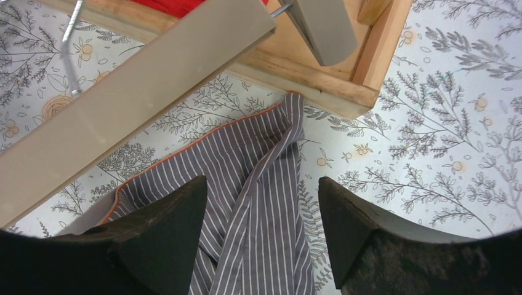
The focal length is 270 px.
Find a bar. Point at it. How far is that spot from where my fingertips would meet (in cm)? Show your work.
Where the fingertips would meet: at (261, 181), depth: about 14.9 cm
Bar: at (123, 92), depth: about 12.1 cm
Forward = object depth - fingertip depth = 12.1 - 14.9 = -2.8 cm
Right of the fingertips: about -6.3 cm
Down from the fingertips: about -4.4 cm
Straight-line distance = sqrt(forward^2 + right^2 + down^2) = sqrt((-2.8)^2 + (-6.3)^2 + (-4.4)^2) = 8.2 cm
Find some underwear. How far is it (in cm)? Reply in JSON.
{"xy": [258, 166], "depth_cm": 23.4}
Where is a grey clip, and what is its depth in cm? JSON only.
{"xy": [323, 27], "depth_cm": 12.0}
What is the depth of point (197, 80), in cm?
12.4
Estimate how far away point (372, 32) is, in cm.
25.6
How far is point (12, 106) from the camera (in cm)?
27.0
